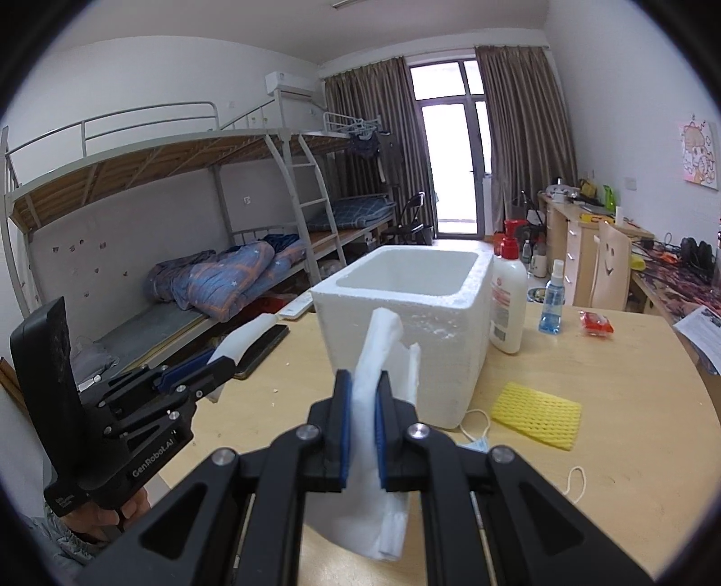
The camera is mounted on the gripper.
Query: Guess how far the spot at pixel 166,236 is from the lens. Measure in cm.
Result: 187.5 cm
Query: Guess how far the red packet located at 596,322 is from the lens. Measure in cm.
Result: 35.3 cm
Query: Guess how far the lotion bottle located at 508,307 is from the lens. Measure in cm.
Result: 34.8 cm
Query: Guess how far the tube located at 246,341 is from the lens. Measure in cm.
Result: 20.9 cm
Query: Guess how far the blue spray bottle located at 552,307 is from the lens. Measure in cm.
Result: 38.2 cm
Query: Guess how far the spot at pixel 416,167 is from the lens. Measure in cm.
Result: 329.0 cm
